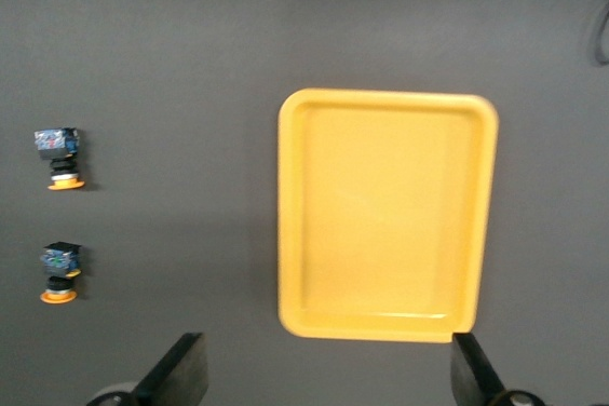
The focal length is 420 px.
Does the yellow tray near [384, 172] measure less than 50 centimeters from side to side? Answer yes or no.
Yes.
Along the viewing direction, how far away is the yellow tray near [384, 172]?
Roughly 55.0 centimeters from the viewpoint.
